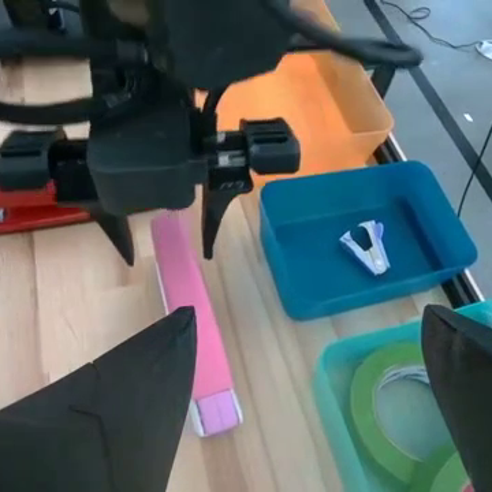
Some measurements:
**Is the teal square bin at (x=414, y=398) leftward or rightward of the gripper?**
Right

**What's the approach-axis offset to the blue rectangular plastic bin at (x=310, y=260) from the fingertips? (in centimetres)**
Roughly 32.8 centimetres

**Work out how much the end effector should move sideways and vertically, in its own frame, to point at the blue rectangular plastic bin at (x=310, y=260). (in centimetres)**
Right 2.8 centimetres, down 11.6 centimetres

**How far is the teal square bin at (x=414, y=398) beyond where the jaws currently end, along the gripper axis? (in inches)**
Roughly 9.0 inches

